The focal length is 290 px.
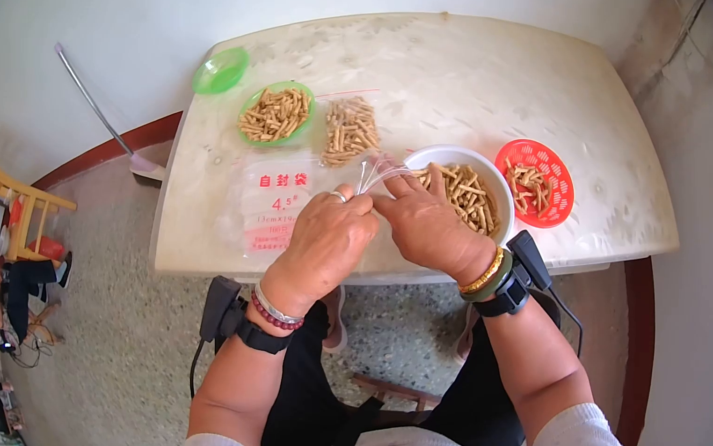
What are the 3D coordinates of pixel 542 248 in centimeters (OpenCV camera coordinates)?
(33.5, 4.1, 43.9)

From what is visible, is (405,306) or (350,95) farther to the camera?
(405,306)

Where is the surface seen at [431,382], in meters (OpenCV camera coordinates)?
(0.235, 0.488, 0.768)

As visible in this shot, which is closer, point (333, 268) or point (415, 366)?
point (333, 268)

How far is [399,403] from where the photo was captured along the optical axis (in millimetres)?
753

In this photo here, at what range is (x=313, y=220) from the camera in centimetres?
28.4

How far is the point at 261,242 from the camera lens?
0.472 meters

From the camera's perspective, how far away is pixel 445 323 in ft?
2.714

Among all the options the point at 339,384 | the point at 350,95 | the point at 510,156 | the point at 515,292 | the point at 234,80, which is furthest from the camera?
the point at 339,384

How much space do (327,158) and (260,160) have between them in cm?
13.7

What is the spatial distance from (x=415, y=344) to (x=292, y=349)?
0.547m

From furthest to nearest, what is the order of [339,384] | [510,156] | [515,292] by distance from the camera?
[339,384]
[510,156]
[515,292]

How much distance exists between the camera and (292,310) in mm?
273

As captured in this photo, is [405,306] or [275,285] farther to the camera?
[405,306]

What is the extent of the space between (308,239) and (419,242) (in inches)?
4.39

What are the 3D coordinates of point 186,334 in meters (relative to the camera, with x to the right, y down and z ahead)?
(-0.644, 0.419, 0.895)

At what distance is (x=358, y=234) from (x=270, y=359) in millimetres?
168

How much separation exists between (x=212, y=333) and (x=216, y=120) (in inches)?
20.48

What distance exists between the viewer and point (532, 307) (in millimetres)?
264

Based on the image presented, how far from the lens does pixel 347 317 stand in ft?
2.803

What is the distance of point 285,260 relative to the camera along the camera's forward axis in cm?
28.4

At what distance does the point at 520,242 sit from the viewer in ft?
0.931

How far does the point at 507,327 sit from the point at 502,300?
3.4 cm
